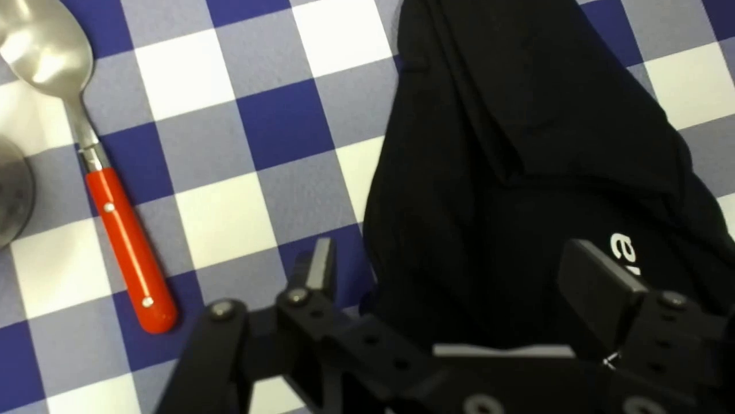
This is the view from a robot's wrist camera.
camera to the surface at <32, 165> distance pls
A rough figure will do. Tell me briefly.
21 centimeters.

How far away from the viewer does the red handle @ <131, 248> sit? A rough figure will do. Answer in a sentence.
I'd estimate 20 centimeters.

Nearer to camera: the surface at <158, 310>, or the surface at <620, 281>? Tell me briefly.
The surface at <620, 281>, I think.

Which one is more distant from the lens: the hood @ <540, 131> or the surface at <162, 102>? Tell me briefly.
Probably the surface at <162, 102>.

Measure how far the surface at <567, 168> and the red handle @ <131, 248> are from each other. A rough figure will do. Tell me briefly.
Roughly 20 centimeters.

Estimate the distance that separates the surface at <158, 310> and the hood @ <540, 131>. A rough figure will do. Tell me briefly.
About 19 centimeters, straight-line.

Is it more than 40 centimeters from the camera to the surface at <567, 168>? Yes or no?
No

